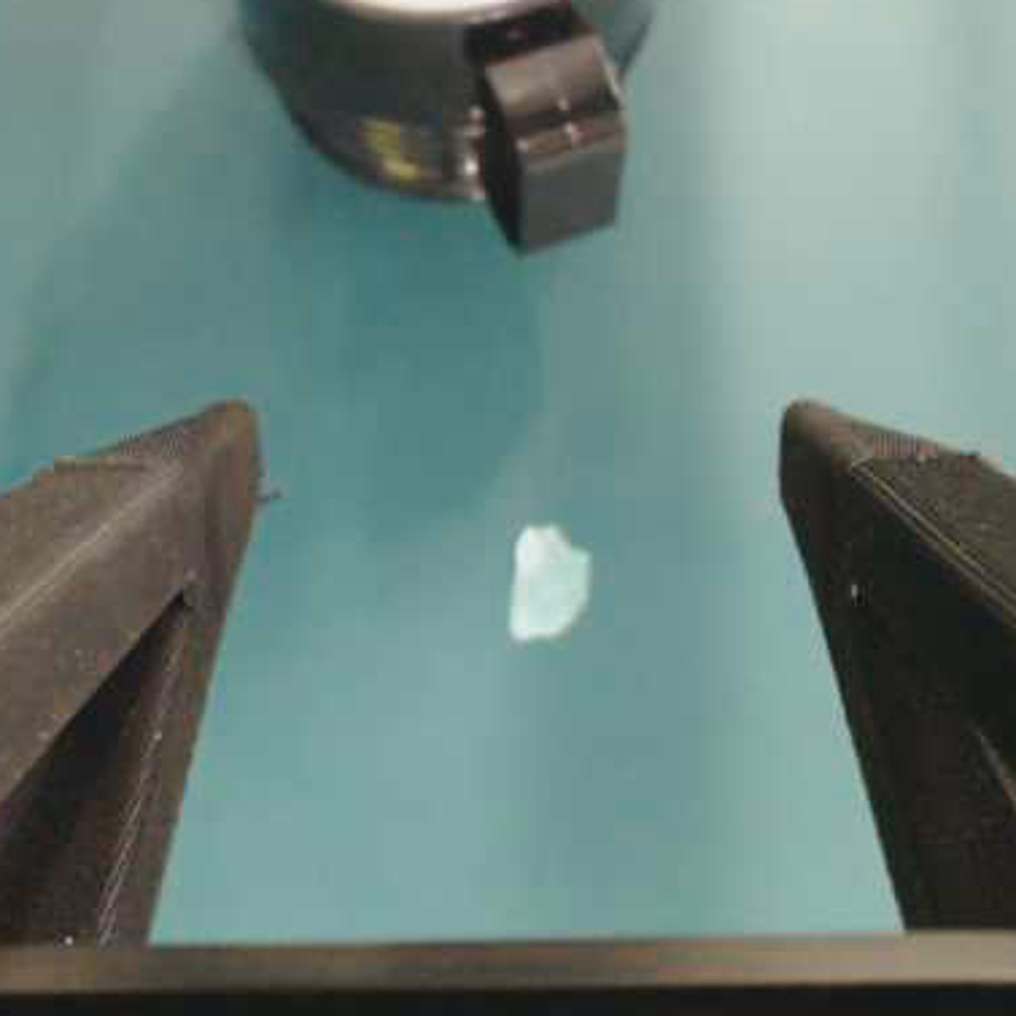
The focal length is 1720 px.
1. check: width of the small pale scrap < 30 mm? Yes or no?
yes
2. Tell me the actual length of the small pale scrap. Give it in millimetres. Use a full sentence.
The true length of the small pale scrap, not its pixel size, is 19 mm.
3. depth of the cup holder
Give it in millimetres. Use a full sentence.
The cup holder lies at roughly 252 mm from the camera.
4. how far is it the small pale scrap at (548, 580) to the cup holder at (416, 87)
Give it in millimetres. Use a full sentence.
The real-world distance between the small pale scrap and the cup holder is approximately 81 mm.
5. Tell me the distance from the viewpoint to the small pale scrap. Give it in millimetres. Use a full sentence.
The camera sees the small pale scrap at a depth of 273 mm.
